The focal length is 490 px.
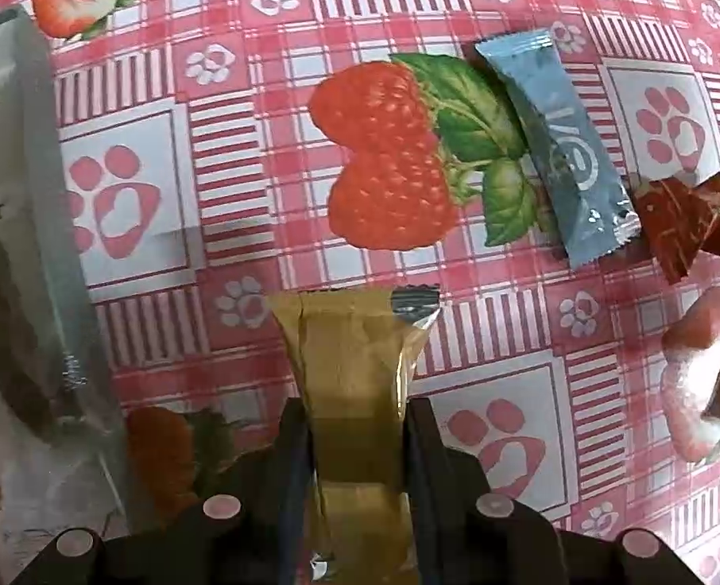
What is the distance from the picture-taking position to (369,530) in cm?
10.8

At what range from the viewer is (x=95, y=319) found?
0.159 m

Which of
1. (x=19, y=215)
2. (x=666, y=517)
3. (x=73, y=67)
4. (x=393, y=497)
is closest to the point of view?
(x=393, y=497)

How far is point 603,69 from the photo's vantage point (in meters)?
0.184

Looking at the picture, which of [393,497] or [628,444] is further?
[628,444]

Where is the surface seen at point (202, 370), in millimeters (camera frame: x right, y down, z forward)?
(-55, 27, 163)

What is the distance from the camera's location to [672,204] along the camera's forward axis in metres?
0.167

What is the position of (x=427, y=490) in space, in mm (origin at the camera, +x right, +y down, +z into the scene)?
(12, 36, 84)

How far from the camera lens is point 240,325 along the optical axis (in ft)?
0.541

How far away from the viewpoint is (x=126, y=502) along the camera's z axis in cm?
13.4

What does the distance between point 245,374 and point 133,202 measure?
7.5 centimetres

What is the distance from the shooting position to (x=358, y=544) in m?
0.108

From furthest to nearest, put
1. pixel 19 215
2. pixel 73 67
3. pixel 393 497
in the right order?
1. pixel 73 67
2. pixel 19 215
3. pixel 393 497

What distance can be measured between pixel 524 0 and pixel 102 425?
0.775ft

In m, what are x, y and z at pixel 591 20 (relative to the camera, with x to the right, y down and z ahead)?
(0.109, -0.128, 0.186)

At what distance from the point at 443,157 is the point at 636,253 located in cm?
9.2

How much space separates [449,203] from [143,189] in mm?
112

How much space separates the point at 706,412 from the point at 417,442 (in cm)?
17.7

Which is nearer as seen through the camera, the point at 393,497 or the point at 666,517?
the point at 393,497

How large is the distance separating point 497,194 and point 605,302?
63 millimetres

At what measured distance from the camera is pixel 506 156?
0.580 ft

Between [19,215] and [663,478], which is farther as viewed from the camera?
[663,478]

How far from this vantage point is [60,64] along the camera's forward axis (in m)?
0.160
